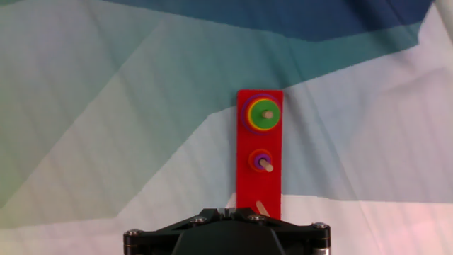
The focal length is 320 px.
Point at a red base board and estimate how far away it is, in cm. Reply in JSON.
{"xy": [258, 185], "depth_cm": 41.6}
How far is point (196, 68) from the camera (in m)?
0.410
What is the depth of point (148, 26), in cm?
40.0
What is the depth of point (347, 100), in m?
0.431
